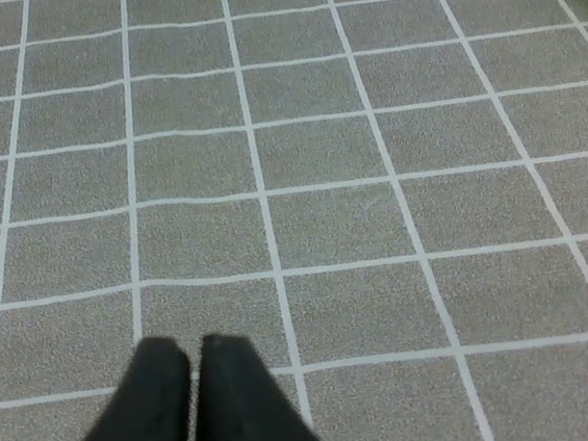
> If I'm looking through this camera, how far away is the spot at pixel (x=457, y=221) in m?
0.321
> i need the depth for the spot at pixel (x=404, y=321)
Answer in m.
0.291
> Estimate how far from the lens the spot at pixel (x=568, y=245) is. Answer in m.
0.312
